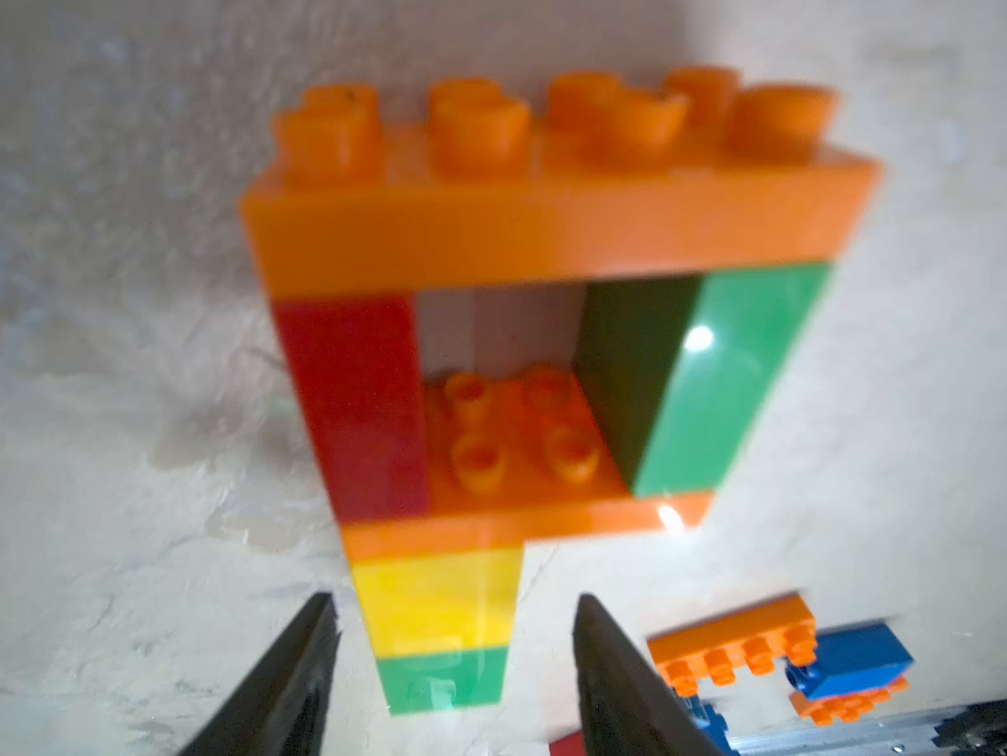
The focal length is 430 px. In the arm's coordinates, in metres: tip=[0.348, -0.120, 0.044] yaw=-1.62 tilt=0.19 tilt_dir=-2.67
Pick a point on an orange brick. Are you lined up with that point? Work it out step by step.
Orange brick: at (766, 632)
Going straight down, the gripper lands at: (458, 618)
Gap right in the image ≈ 0.124 m
Gap up in the image ≈ -0.083 m
Image right, in the arm's axes = (cos(yaw), sin(yaw)) = (cos(-1.62), sin(-1.62)) = (-0.049, -0.999)
Image up, in the arm's axes = (-sin(yaw), cos(yaw)) = (0.999, -0.049)
Move = gap right * image right + gap up * image up = 0.124 * (-0.049, -0.999) + (-0.083) * (0.999, -0.049) = (-0.089, -0.120) m
New position = tip + move = (0.348, -0.120) + (-0.089, -0.120) = (0.259, -0.240) m
Distance to move = sqrt((-0.089)^2 + (-0.120)^2) = 0.149 m
Lined up (within 0.02 m)? 0.149 >= 0.02, so no
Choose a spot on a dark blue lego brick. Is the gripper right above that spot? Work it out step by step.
Dark blue lego brick: at (864, 656)
Going straight down, the gripper lands at: (458, 618)
Gap right in the image ≈ 0.189 m
Gap up in the image ≈ -0.119 m
Image right, in the arm's axes = (cos(yaw), sin(yaw)) = (cos(-1.62), sin(-1.62)) = (-0.049, -0.999)
Image up, in the arm's axes = (-sin(yaw), cos(yaw)) = (0.999, -0.049)
Move = gap right * image right + gap up * image up = 0.189 * (-0.049, -0.999) + (-0.119) * (0.999, -0.049) = (-0.128, -0.183) m
New position = tip + move = (0.348, -0.120) + (-0.128, -0.183) = (0.220, -0.303) m
Distance to move = sqrt((-0.128)^2 + (-0.183)^2) = 0.223 m
Lined up (within 0.02 m)? 0.223 >= 0.02, so no
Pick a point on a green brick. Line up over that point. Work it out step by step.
Green brick: at (441, 681)
Going straight down, the gripper lands at: (458, 618)
Gap right in the image ≈ -0.005 m
Gap up in the image ≈ -0.025 m
Image right, in the arm's axes = (cos(yaw), sin(yaw)) = (cos(-1.62), sin(-1.62)) = (-0.049, -0.999)
Image up, in the arm's axes = (-sin(yaw), cos(yaw)) = (0.999, -0.049)
Move = gap right * image right + gap up * image up = -0.005 * (-0.049, -0.999) + (-0.025) * (0.999, -0.049) = (-0.025, 0.006) m
New position = tip + move = (0.348, -0.120) + (-0.025, 0.006) = (0.323, -0.114) m
Distance to move = sqrt((-0.025)^2 + 0.006^2) = 0.026 m
Lined up before the move (within 0.02 m)? 0.026 >= 0.02, so no
